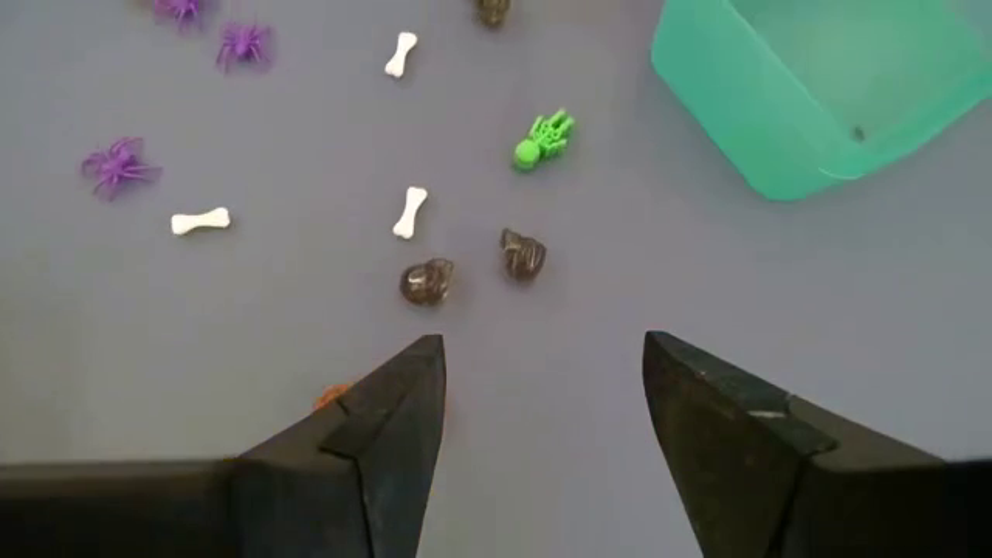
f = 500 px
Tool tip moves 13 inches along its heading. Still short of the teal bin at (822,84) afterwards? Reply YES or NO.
NO
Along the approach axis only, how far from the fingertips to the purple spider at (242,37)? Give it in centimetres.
Around 18.4 centimetres forward.
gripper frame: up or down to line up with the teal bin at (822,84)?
In the gripper's frame, pointing straight at the teal bin at (822,84) requires the gripper to move up.
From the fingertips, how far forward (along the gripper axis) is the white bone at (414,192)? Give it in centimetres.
13.9 centimetres along the approach axis.
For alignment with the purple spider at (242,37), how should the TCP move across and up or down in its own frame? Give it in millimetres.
It's 138 millimetres to the left and 82 millimetres up in the gripper's frame.
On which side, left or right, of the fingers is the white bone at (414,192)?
For the white bone at (414,192), it's left.
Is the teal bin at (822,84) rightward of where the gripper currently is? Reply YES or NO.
YES
